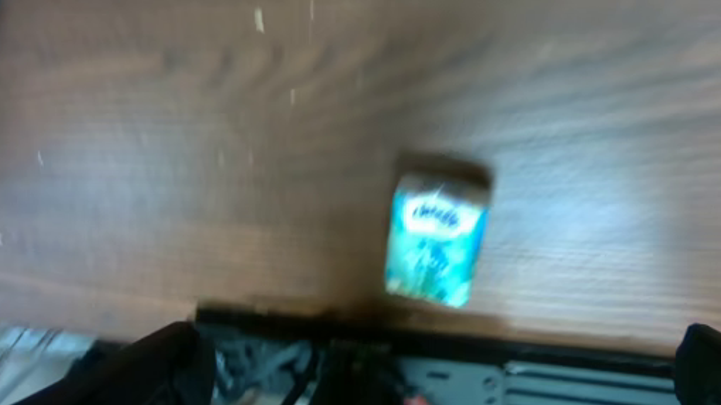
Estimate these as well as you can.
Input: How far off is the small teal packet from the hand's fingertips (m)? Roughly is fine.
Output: 0.15 m.
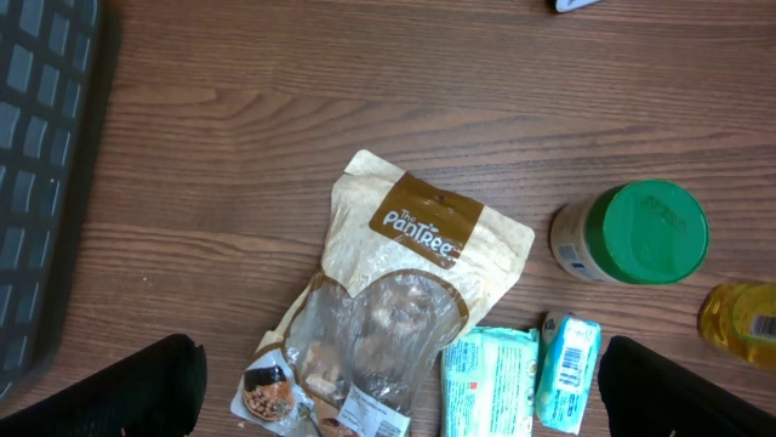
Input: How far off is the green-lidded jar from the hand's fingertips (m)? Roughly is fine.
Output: 0.21 m.
